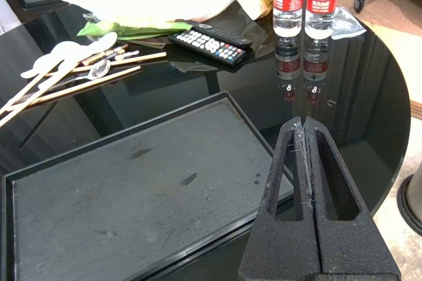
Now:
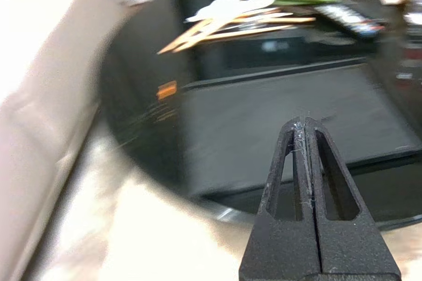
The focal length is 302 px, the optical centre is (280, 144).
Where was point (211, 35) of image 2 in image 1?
[44, 95]
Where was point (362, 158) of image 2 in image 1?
[232, 221]
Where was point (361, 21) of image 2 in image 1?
[222, 46]
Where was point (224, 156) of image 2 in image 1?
[62, 266]
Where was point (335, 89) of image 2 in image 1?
[197, 136]
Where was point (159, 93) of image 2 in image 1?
out of view
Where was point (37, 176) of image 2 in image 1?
out of view
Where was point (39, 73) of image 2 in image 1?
out of view
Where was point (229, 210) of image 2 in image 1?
out of view
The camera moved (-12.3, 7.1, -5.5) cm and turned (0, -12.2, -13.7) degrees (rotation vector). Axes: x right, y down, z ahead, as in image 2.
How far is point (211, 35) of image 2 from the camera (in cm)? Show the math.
Match in image 1: (44, 95)
Lens distortion: too large to triangulate
Estimated depth: about 69.5 cm
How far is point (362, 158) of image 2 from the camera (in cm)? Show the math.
Match in image 1: (232, 221)
Lens distortion: small
Corrected for the turn = (232, 221) rotated by (0, 12.2, 13.7) degrees = (280, 214)
Shift in x = 280 - 362 = -82 px
Pixels from centre = 280 - 280 = 0 px
Depth = (focal length * move right - pixels from centre * move ahead) / shift = (302 * (-12.3) - 0 * (-5.5)) / (-82) = (-3714.6 - 0) / (-82) = -3714.6 / (-82) = 45.3 cm
